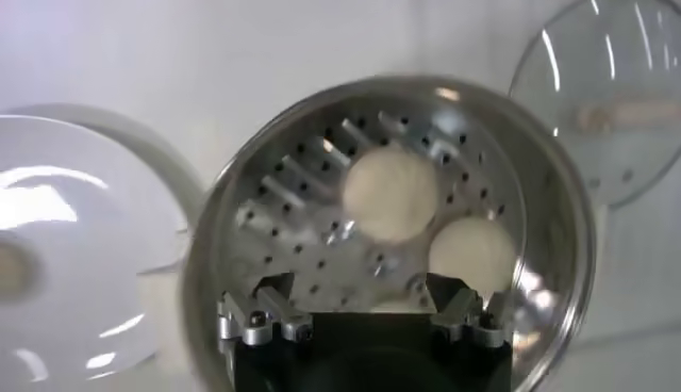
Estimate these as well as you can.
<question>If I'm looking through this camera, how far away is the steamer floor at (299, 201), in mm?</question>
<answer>294 millimeters</answer>
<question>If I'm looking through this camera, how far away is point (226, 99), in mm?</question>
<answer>389 millimeters</answer>
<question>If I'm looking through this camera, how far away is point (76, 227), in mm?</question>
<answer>397 millimeters</answer>
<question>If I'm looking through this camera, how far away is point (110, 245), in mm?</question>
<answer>407 millimeters</answer>
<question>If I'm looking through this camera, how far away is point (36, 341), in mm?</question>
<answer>425 millimeters</answer>
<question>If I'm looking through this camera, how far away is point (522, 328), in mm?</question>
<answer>286 millimeters</answer>
